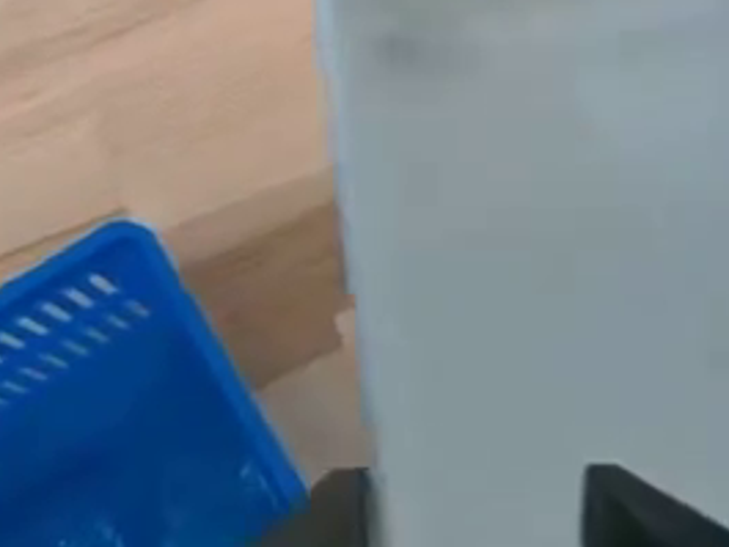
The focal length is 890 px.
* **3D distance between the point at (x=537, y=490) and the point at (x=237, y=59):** 16cm
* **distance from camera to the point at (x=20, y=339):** 22cm
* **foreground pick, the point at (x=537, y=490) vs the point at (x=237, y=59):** the point at (x=537, y=490)
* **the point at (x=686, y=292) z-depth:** 25cm
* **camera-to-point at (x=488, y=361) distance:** 23cm
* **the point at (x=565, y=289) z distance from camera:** 24cm
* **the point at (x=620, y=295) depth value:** 24cm
